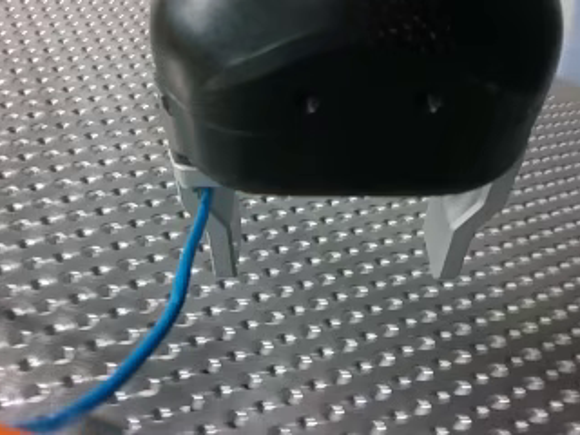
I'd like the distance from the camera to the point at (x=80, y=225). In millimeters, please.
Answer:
roughly 302 millimeters
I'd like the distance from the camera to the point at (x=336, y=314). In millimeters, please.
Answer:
roughly 295 millimeters
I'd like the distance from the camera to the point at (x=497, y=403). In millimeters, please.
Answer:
roughly 275 millimeters
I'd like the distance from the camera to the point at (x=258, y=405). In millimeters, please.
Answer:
roughly 245 millimeters
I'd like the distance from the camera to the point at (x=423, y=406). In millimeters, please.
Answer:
roughly 262 millimeters
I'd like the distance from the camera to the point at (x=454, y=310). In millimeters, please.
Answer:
roughly 316 millimeters
